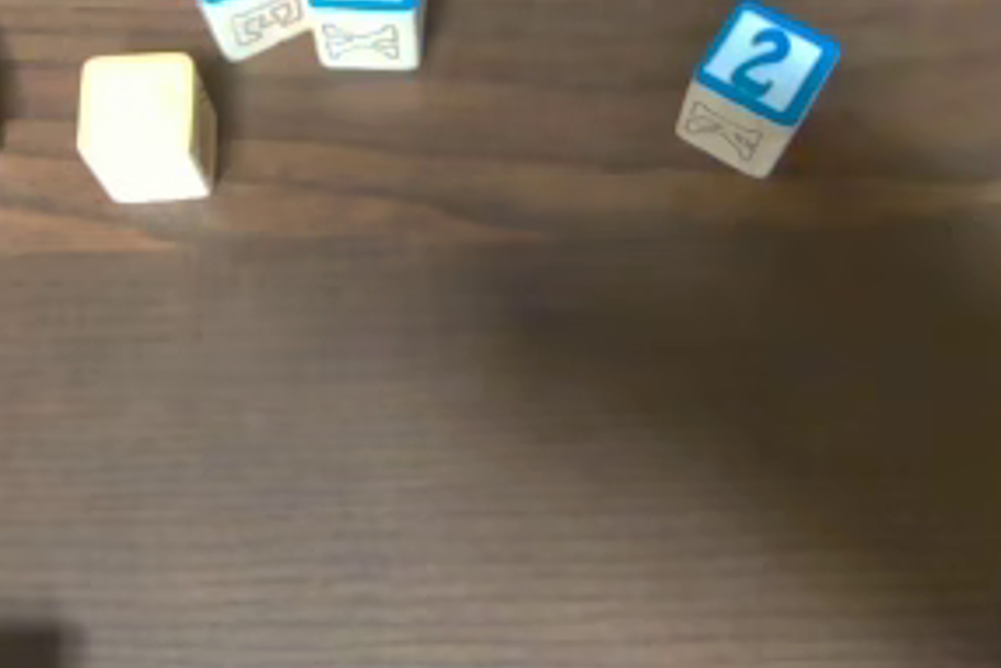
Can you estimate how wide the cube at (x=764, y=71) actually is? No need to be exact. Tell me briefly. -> I'd estimate 0.03 meters.
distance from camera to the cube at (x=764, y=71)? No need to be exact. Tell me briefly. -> Maybe 0.29 meters.
